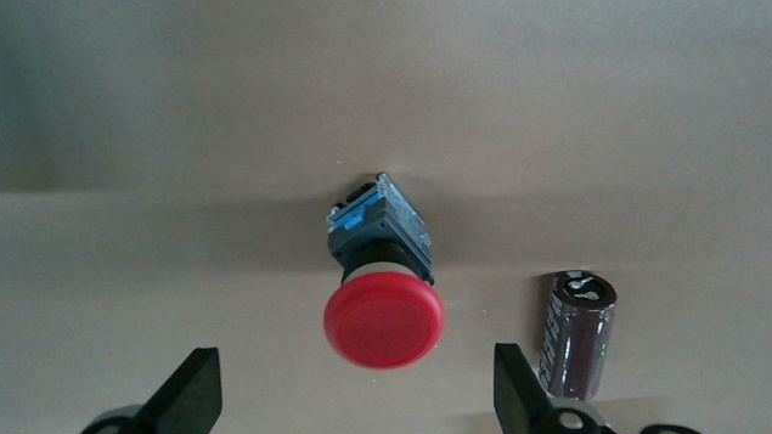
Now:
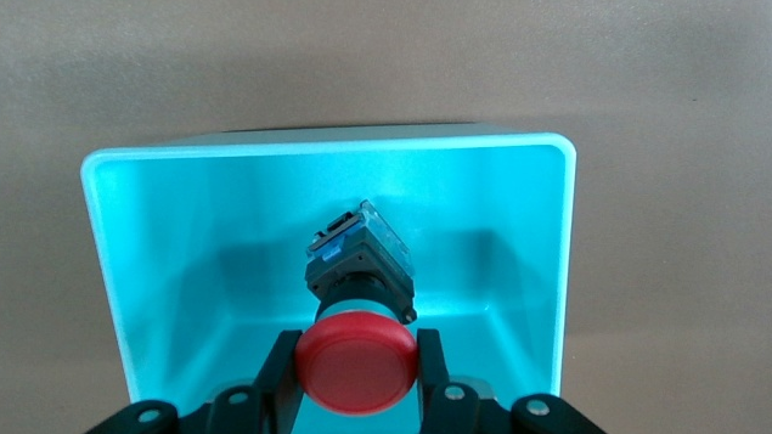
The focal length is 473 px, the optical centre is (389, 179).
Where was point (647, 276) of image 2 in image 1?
[120, 123]
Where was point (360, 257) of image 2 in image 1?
moved
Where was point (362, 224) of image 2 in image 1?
moved
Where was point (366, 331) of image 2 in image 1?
moved
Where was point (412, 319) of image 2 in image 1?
moved
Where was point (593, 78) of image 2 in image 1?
out of view
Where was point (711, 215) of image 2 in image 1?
[173, 49]
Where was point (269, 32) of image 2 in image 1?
out of view
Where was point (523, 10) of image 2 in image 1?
out of view
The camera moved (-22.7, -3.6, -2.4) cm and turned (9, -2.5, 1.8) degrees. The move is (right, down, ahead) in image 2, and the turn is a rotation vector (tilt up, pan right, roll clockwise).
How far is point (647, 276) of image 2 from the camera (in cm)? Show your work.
Match in image 1: (120, 123)
Lens distortion: small
Without the rotation = (120, 123) rotated by (-9, 2.5, -1.8) degrees = (147, 206)
Parallax in x = 147 − 647 = -500 px
Pixels from centre = 147 − 389 = -242 px
Depth = (focal length × move right − pixels from centre × move ahead) / parallax = (473 × (-22.7) − (-242) × (-2.4)) / (-500) = (-10737.1 − 580.8) / (-500) = -11317.9 / (-500) = 22.6 cm
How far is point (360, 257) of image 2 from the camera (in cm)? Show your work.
Match in image 1: it moved, so can't triangulate
Estimated depth ≈ 17.2 cm
